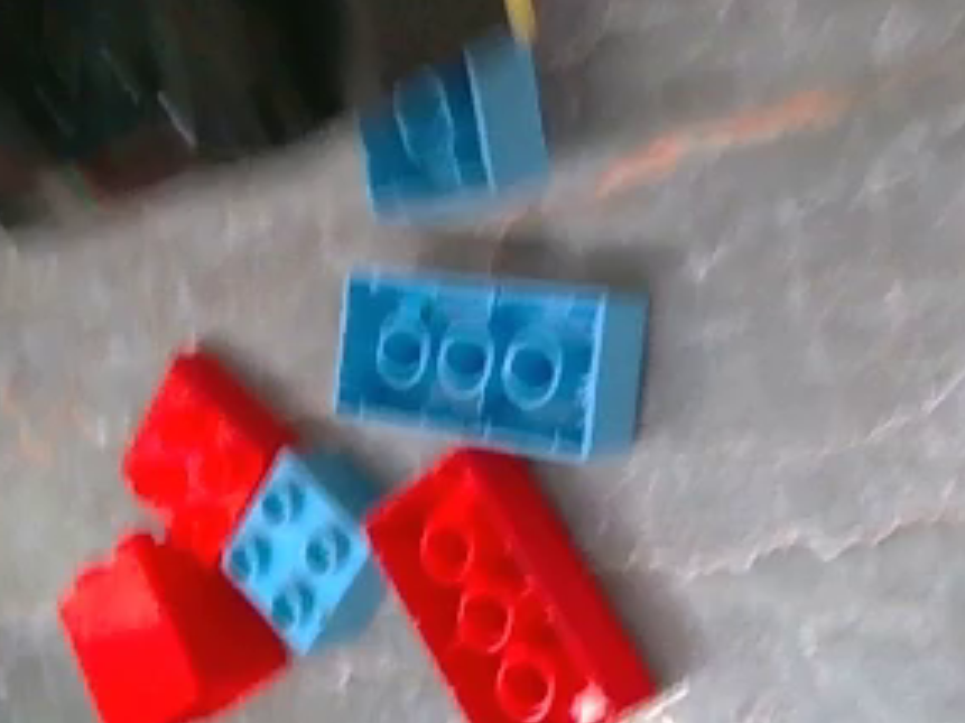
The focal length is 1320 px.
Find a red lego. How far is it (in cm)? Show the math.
Position in the image: (539, 660)
Opposite edges: (430, 650), (582, 563)
Size in pixels = √((582 − 430)² + (650 − 563)²) = 175 px
True size ≈ 3.7 cm
Distance from the camera = focal length × true size ÷ size in pixels = 1320 × 3.7 ÷ 175 = 27.9 cm
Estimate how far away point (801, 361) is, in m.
0.260
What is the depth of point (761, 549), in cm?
26.3
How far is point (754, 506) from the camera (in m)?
0.264
